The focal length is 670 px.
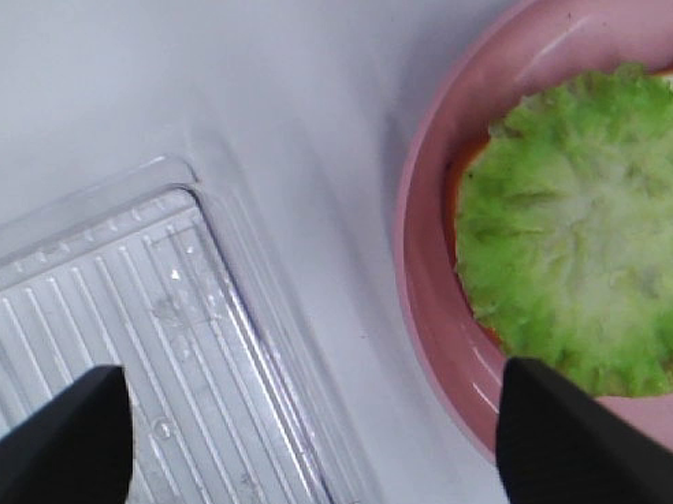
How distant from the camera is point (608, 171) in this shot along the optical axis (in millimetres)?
246

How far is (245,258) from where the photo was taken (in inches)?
10.94

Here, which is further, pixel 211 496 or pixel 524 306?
pixel 211 496

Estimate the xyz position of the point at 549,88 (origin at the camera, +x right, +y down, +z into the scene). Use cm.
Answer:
(7.6, -5.9, 24.4)

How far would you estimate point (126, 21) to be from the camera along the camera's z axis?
26.8 cm

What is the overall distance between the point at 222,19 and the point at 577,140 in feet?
0.473

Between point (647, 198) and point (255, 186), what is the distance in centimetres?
14.7

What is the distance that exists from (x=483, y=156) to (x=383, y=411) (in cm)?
11.3

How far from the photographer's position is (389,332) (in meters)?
0.281

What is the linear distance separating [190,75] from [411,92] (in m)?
0.089

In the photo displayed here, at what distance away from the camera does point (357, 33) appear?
0.880 feet

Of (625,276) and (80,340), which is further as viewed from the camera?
(80,340)

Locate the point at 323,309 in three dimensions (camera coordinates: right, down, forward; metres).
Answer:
(-0.005, 0.024, 0.280)

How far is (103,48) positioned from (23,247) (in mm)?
89

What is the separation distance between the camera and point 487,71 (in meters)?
0.251

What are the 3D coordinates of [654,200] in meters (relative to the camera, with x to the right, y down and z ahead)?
(0.112, -0.019, 0.245)

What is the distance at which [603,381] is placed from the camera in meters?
0.251

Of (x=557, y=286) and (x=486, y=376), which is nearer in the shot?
(x=557, y=286)

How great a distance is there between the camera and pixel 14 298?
0.280 meters

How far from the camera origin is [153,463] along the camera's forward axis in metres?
0.287

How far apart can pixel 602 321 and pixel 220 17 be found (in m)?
0.187
